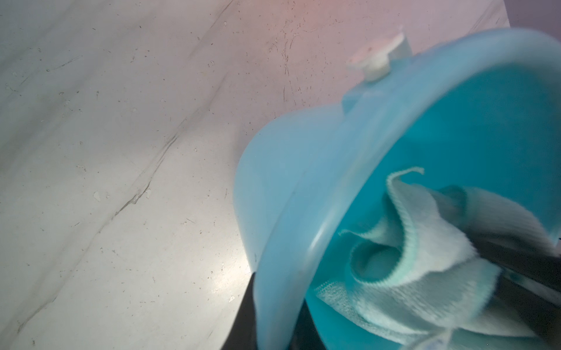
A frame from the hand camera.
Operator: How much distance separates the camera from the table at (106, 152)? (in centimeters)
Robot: 23.6
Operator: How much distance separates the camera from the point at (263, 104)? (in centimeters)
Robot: 27.8
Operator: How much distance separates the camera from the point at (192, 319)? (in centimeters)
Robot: 26.1
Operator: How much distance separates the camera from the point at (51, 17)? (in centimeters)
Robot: 22.2
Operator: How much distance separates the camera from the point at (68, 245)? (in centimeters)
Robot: 22.9
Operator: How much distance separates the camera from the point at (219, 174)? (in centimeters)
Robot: 26.6
